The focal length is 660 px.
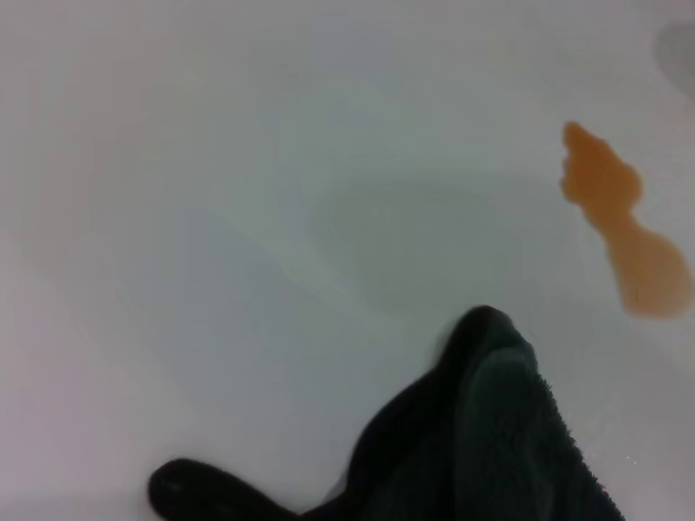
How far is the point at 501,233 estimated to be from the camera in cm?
25.9

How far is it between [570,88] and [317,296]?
17.1 centimetres

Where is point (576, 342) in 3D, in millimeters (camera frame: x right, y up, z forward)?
(84, -28, 238)

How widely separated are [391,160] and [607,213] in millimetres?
92

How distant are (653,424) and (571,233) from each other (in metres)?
0.08

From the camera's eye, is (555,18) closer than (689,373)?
No

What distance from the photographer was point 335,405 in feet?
0.69

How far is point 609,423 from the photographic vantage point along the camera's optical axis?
223 millimetres

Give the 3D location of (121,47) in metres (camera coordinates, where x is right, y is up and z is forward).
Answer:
(-0.091, 0.090, 0.278)

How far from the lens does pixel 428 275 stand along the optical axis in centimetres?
24.3

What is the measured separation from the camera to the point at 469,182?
271 mm

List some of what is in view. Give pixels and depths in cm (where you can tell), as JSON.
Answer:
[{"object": "puddle", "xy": [619, 223], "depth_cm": 27.3}, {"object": "rag", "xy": [489, 435]}]

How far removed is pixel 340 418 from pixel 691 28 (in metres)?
0.30

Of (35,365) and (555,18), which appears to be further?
(555,18)

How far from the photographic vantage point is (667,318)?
25.1 centimetres

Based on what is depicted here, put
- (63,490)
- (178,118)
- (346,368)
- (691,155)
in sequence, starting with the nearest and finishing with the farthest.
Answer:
(63,490) → (346,368) → (178,118) → (691,155)

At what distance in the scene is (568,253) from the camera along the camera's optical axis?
0.851 feet

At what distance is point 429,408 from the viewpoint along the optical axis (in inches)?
8.26
